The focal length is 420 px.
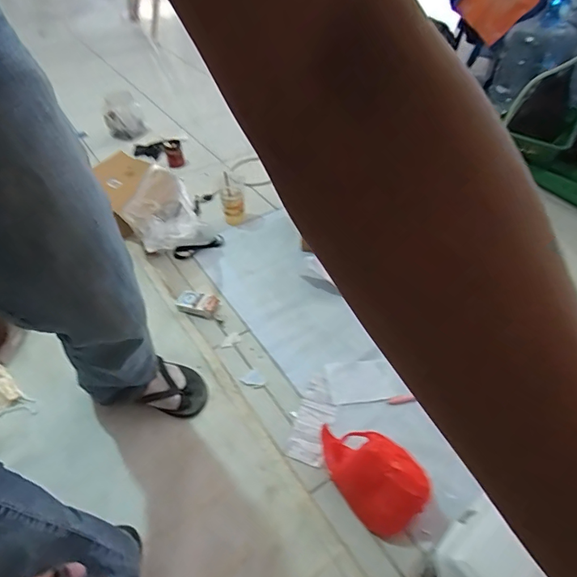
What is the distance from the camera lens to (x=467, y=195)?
0.507ft

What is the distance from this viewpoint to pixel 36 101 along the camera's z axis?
0.38 m

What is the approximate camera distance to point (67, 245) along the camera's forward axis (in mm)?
433

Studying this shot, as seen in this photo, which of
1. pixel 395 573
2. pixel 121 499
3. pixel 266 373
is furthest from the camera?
pixel 266 373

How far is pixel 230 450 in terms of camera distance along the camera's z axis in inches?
32.70

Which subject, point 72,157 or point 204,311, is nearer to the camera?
point 72,157

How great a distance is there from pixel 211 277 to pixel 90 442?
1.677 ft

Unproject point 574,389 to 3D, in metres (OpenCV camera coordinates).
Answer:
(0.093, 0.033, 0.136)

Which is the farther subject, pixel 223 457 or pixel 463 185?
pixel 223 457

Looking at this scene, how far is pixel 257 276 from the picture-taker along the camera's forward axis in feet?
3.81

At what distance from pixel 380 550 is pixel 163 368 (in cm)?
53.6

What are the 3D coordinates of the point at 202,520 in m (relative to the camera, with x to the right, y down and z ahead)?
(-0.155, 0.416, 0.748)

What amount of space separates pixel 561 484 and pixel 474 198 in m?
0.10

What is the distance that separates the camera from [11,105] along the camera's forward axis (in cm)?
35.2

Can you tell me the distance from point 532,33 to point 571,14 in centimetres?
19.0

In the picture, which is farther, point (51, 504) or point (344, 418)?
point (344, 418)

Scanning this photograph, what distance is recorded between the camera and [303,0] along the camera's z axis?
0.499 ft

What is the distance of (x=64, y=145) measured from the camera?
15.87 inches

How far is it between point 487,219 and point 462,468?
0.74 m

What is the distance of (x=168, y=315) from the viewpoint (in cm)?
107.2

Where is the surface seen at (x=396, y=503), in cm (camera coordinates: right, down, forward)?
(18.1, 36.0, 69.8)

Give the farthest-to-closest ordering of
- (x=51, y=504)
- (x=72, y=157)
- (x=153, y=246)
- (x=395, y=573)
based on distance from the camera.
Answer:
(x=153, y=246) → (x=395, y=573) → (x=51, y=504) → (x=72, y=157)

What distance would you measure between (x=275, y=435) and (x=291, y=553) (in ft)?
0.68
